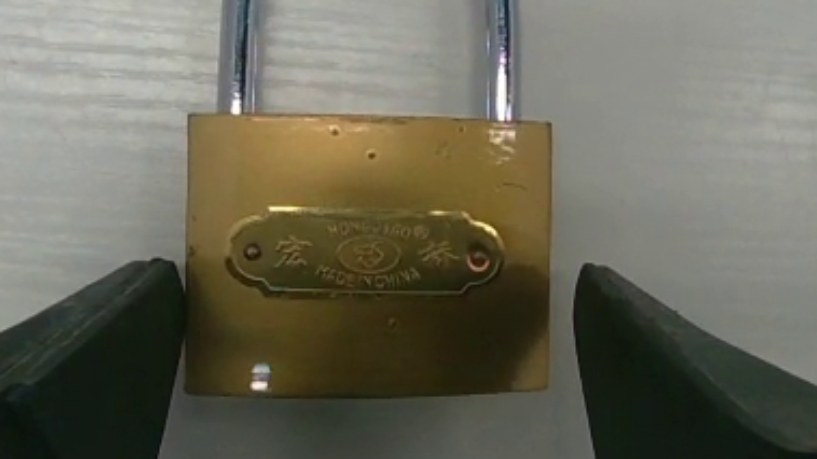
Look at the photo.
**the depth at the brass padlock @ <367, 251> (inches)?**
Roughly 5.7 inches.

